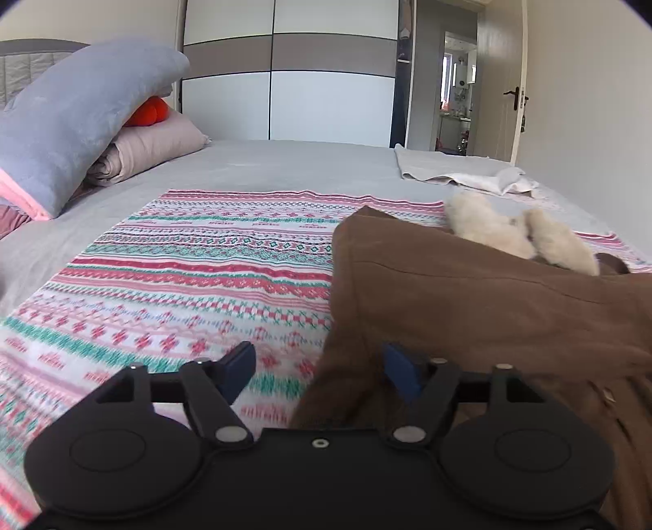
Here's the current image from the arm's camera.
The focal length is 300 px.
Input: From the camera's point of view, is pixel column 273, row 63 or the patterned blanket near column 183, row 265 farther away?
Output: pixel column 273, row 63
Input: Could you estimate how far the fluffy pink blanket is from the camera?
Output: fluffy pink blanket not visible
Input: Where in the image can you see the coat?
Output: column 469, row 306
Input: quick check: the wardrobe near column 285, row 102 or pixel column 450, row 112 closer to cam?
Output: the wardrobe near column 285, row 102
